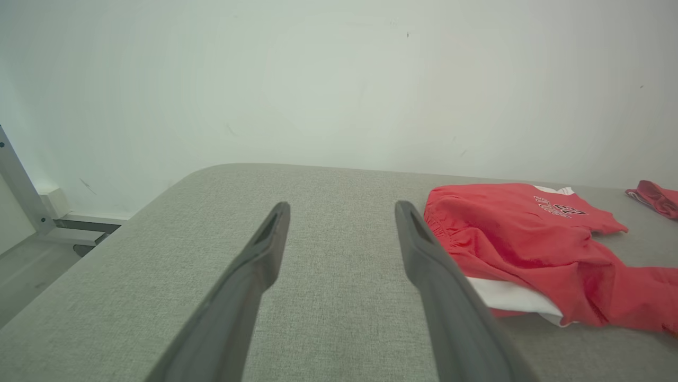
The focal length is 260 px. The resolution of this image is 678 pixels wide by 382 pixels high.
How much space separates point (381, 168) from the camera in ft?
2.179

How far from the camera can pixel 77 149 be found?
649mm

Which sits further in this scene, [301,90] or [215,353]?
[301,90]

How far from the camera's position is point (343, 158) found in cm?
65.4

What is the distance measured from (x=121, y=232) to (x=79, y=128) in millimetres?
548

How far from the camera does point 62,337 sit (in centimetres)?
18.9

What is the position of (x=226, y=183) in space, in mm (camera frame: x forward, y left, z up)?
(416, 184, 29)

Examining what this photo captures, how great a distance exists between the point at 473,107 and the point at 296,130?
41.9 centimetres

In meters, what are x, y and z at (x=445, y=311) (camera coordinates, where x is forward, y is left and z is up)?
(0.067, -0.028, -0.029)

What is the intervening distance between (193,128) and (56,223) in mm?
535

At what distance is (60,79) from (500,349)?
93.3cm

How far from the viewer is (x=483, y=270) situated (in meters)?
0.214

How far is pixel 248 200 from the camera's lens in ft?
1.193

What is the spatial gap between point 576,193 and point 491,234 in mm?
334

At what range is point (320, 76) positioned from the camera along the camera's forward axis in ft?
1.861

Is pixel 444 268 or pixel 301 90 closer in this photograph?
pixel 444 268

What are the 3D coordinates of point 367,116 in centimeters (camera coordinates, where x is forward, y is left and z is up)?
(60.6, -6.5, 19.8)

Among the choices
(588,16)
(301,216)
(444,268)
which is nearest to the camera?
(444,268)

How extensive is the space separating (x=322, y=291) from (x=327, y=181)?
0.222 metres

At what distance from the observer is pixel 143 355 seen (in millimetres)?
181

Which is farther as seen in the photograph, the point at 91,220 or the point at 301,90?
the point at 91,220

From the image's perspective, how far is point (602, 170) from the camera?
644 millimetres

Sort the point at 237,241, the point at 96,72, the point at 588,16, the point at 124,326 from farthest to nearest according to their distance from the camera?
1. the point at 96,72
2. the point at 588,16
3. the point at 237,241
4. the point at 124,326
